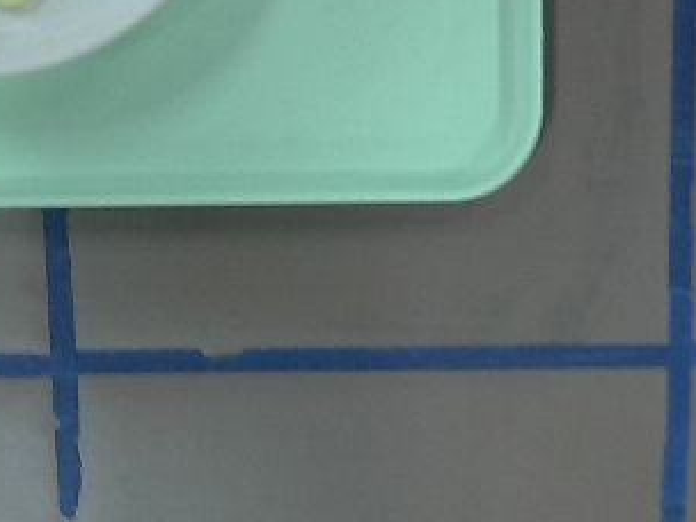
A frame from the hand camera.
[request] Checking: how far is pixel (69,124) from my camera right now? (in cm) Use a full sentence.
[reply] The depth of pixel (69,124) is 41.5 centimetres.
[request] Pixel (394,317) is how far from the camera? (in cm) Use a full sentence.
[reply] Relative to the camera, pixel (394,317) sits at a depth of 42.5 centimetres.
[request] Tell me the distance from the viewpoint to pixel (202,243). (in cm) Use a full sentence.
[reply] The depth at pixel (202,243) is 42.3 centimetres.
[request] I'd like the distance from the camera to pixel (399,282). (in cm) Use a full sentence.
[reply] Measured from the camera, pixel (399,282) is 42.2 centimetres away.
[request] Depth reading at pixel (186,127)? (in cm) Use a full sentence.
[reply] In this image, the depth of pixel (186,127) is roughly 41.4 centimetres.
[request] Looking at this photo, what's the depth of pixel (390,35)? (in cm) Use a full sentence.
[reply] Pixel (390,35) has a depth from the camera of 40.6 centimetres.
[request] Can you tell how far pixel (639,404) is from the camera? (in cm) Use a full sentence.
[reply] Relative to the camera, pixel (639,404) sits at a depth of 42.7 centimetres.
